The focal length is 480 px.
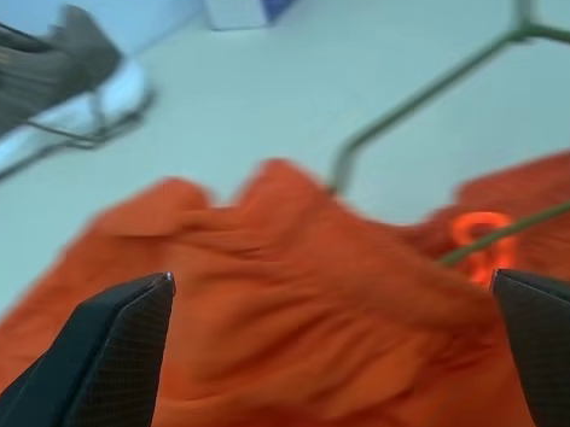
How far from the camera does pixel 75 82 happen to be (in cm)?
48.4

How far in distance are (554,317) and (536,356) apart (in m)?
0.011

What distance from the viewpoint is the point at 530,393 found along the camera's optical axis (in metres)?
0.087

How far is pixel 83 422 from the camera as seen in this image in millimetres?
61

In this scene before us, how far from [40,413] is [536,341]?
0.268 feet

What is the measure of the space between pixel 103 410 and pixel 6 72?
0.482 m

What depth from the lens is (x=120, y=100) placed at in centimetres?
49.7

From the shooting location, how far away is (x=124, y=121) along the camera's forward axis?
1.670ft

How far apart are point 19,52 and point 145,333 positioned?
466 mm

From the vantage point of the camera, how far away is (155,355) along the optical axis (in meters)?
0.091

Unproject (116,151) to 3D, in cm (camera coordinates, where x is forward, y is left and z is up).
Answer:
(47.8, 16.6, 6.1)

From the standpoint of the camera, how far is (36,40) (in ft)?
1.628

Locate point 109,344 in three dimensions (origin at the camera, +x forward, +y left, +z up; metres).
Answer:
(0.069, 0.026, -0.019)

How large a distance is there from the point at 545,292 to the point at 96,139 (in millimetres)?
496

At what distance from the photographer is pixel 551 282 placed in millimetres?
86

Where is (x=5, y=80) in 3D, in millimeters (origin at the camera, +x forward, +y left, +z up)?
(458, 262, 125)

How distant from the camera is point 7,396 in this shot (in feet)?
0.199
